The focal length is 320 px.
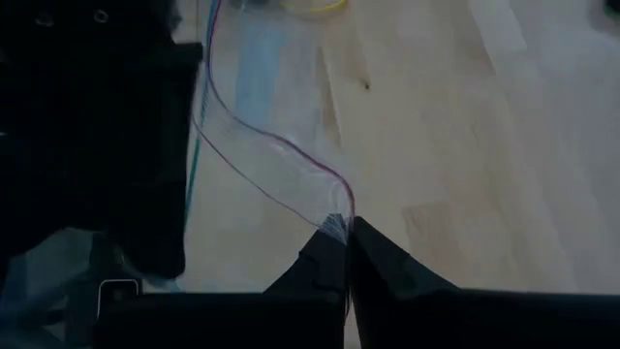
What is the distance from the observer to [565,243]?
0.272 metres

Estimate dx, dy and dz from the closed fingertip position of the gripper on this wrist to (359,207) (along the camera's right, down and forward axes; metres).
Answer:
(0.034, 0.012, 0.184)

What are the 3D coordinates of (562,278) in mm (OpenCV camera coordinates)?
(212, 87, 264)

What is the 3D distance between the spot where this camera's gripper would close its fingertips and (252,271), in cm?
19.7

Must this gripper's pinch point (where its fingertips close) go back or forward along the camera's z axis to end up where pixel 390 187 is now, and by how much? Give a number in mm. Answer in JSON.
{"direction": "forward", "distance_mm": 188}

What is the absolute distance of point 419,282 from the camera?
0.060m

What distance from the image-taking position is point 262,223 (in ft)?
0.969

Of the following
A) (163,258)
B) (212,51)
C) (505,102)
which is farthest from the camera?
(212,51)

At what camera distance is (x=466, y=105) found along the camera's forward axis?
318 mm

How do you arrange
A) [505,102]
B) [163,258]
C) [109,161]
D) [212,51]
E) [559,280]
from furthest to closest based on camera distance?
[212,51]
[505,102]
[559,280]
[163,258]
[109,161]

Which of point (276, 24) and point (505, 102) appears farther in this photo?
point (276, 24)

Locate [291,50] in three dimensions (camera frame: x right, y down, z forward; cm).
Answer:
(-2.3, -13.9, 35.1)

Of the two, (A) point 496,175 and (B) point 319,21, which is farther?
(B) point 319,21

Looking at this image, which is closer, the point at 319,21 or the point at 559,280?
the point at 559,280

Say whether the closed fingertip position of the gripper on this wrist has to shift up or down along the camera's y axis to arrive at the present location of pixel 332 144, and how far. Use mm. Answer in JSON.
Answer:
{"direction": "up", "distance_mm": 49}

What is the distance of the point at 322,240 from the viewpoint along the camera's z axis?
0.081 metres

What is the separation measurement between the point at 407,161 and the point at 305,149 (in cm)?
10.0

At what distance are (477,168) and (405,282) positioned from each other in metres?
0.276

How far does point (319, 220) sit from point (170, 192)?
0.644 feet

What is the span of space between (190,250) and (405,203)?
205 mm

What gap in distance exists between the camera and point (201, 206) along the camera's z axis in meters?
0.304

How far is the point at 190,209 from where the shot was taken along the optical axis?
0.997ft

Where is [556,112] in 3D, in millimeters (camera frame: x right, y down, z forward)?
(242, -62, 309)

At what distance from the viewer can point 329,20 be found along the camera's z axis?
0.360 meters

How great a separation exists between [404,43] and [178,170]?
1.031 feet

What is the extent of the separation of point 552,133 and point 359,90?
19.2 centimetres

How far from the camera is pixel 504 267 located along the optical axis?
27.0 centimetres
